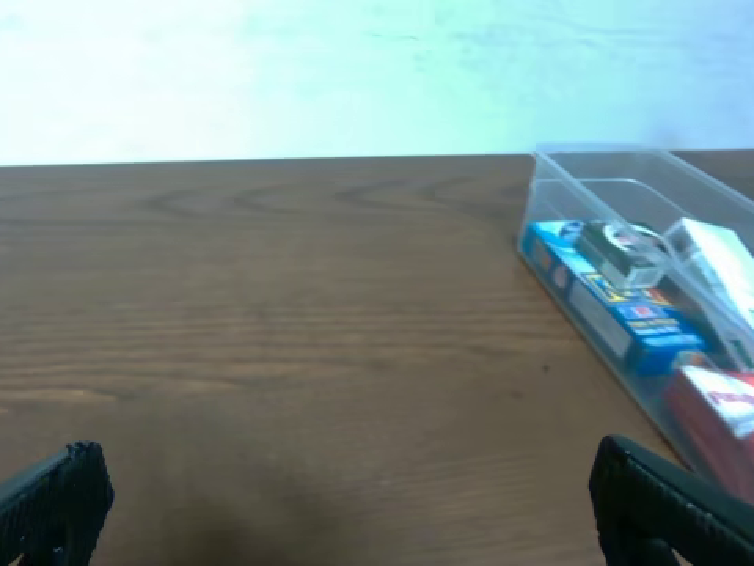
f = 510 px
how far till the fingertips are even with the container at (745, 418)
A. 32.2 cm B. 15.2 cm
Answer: B.
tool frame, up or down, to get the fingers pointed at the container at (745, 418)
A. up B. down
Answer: B.
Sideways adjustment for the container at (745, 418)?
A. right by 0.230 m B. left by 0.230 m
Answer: A.
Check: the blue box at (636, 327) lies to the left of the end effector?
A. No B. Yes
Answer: A.
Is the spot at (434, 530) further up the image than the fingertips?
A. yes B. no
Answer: B.
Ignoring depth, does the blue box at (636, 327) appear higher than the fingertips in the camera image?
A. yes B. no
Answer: A.
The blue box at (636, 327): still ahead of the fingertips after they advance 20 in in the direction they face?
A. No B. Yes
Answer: A.
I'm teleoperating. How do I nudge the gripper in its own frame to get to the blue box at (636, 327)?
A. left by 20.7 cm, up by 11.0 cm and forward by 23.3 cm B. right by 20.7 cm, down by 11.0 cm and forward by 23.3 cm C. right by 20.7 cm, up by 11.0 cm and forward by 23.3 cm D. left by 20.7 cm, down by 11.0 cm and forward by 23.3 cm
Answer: B.
